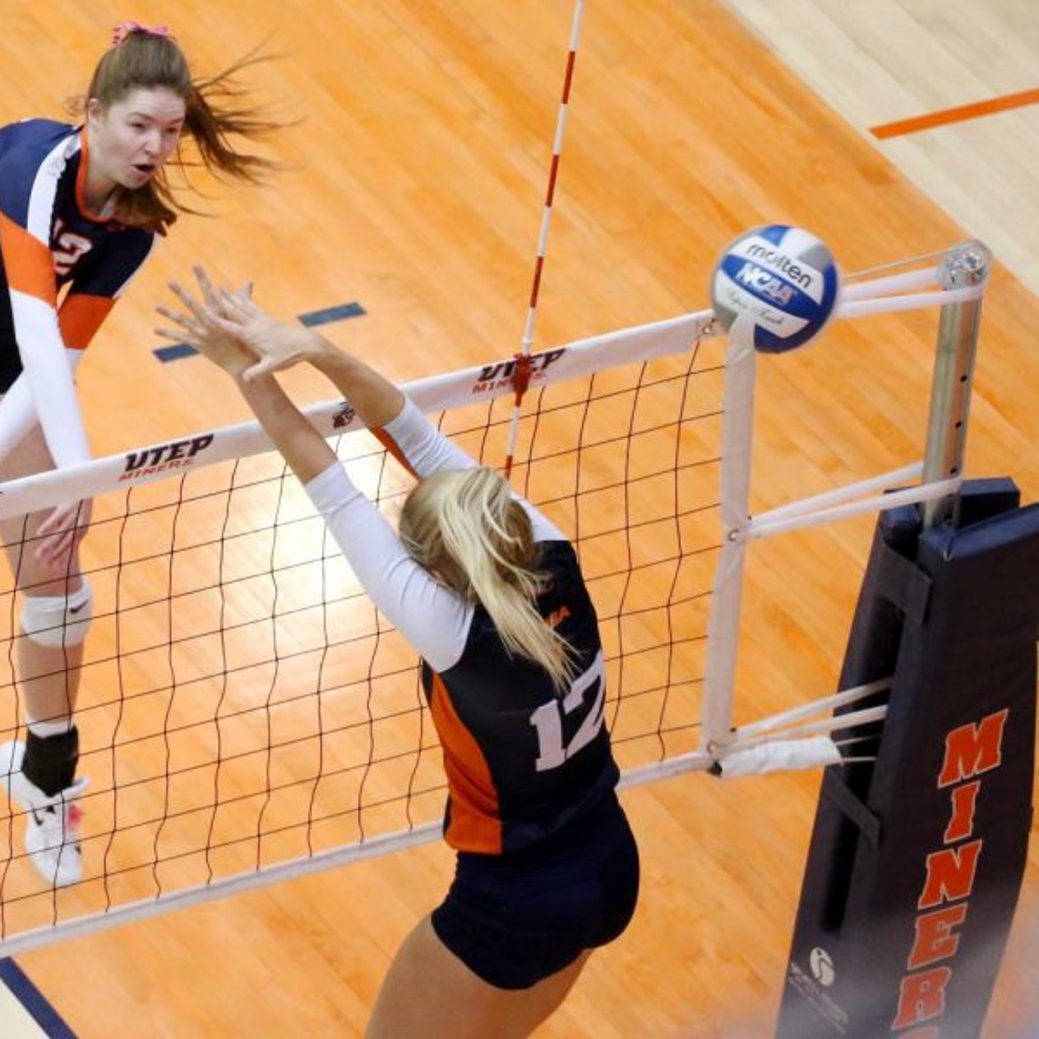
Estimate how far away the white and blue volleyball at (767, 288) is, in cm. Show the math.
Edge pixels: (710, 288), (840, 288)
Physical size ≈ 25.4 cm
Apparent size = 840 - 710 = 130 px
Focal length ≈ 4820 px
Distance from the camera = focal length * physical size / apparent size = 4820 * 25.4 / 130 = 941.8 cm
